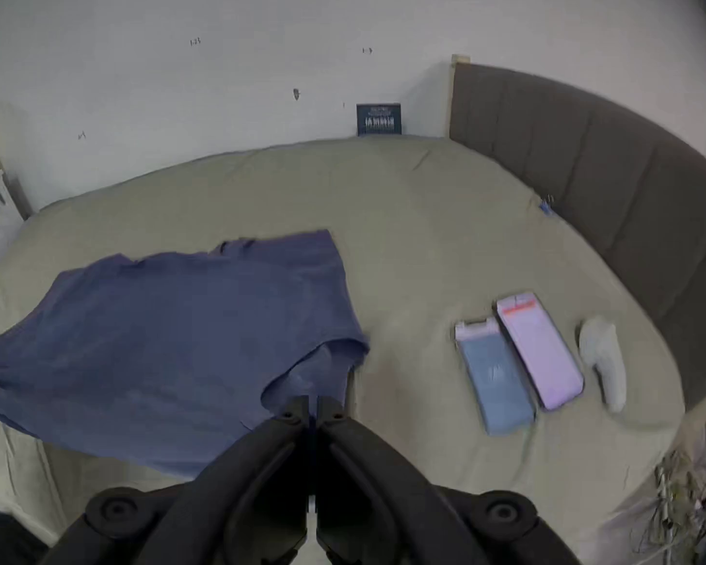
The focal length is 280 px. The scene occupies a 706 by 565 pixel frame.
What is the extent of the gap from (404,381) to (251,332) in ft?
0.60

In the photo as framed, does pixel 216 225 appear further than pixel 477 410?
Yes

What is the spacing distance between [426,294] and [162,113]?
3.679 ft

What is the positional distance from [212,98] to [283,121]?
28.8 cm

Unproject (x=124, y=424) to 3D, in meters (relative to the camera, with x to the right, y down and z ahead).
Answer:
(-0.237, 0.156, 0.198)

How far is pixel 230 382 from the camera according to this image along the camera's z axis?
259mm

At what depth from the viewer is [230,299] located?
0.33 meters

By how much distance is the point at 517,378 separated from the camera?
27.9cm

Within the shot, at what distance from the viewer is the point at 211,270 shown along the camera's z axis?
0.37 meters

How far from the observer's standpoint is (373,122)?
96.4cm

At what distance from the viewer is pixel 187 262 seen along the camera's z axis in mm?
389

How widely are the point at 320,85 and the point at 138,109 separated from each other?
72.5cm

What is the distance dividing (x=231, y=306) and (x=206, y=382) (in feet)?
0.35

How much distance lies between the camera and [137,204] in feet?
2.02

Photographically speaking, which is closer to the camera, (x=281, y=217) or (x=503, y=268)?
(x=503, y=268)

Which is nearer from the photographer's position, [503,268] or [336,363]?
[336,363]

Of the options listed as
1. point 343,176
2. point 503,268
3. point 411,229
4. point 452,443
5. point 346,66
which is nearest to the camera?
point 452,443

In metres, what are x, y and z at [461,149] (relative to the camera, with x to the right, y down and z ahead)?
(0.354, -0.414, 0.770)

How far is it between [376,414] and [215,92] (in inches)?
43.20

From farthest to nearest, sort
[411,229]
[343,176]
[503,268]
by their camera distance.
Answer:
1. [343,176]
2. [411,229]
3. [503,268]

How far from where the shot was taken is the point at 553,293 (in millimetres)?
354

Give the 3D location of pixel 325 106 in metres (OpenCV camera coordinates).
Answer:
(-0.086, -0.658, 0.894)

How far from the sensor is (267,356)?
11.18 inches
